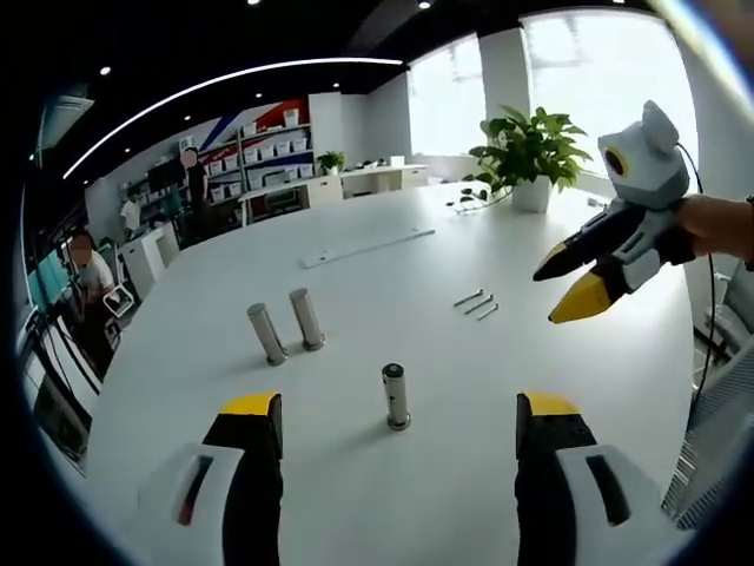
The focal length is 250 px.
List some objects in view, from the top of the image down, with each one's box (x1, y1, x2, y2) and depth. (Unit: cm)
green potted plant: [464, 106, 591, 212], 57.1 cm
white storage bin: [284, 108, 299, 127], 392.0 cm
white storage bin: [259, 145, 275, 160], 398.4 cm
white storage bin: [244, 147, 259, 164], 385.4 cm
green potted plant: [317, 151, 345, 175], 296.4 cm
white storage bin: [247, 173, 263, 190], 413.3 cm
silver metal cylinder: [290, 288, 325, 351], 24.6 cm
silver metal cylinder: [247, 303, 289, 366], 20.6 cm
silver metal cylinder: [382, 363, 411, 430], 13.9 cm

